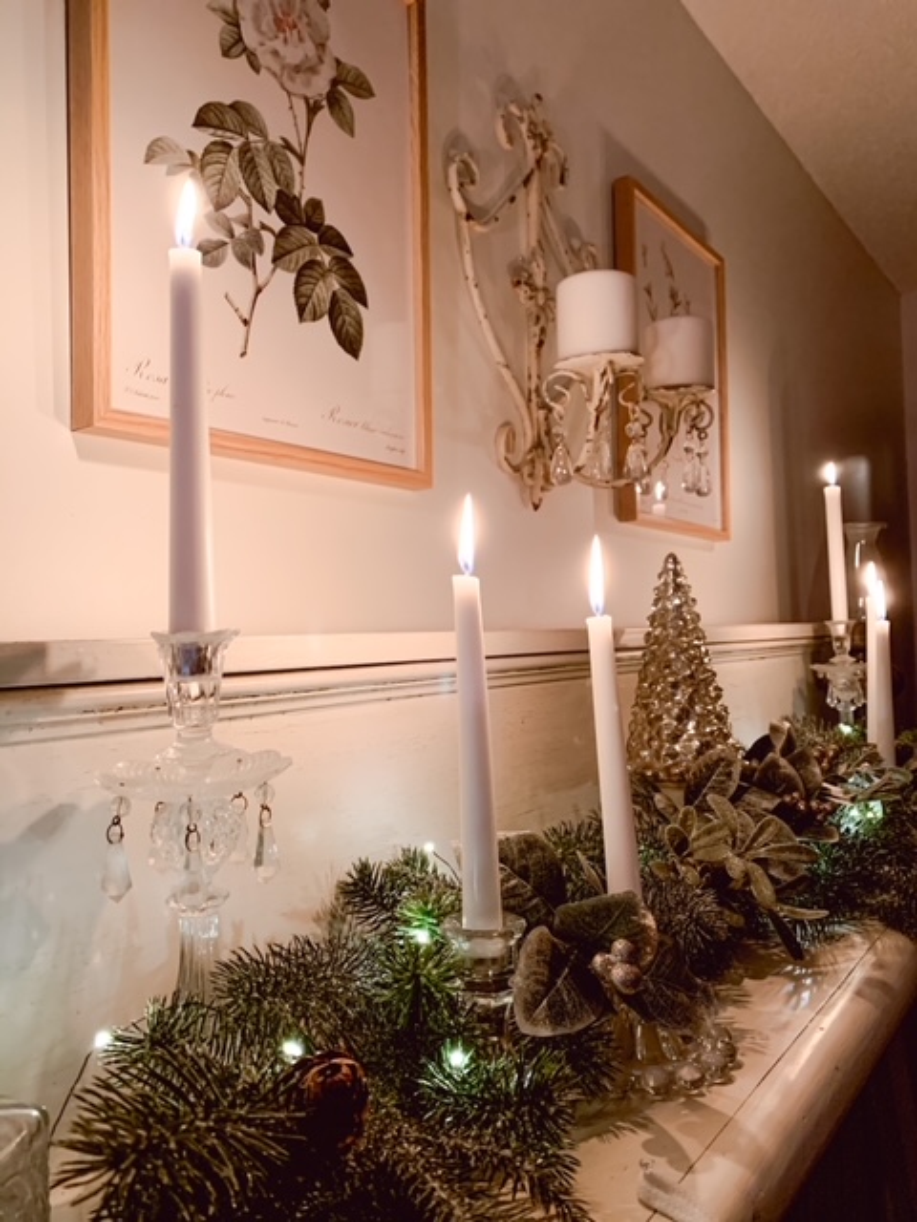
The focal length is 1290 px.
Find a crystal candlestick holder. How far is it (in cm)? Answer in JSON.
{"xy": [195, 800], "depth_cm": 75.7}
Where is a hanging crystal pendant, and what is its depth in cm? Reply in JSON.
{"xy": [117, 854], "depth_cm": 77.3}
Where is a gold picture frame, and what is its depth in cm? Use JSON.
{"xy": [661, 293], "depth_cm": 165.2}
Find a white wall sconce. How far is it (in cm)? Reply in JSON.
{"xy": [589, 344], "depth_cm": 130.0}
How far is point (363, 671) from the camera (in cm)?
104.3
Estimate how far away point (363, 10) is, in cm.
111.5
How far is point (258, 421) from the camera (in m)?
1.00
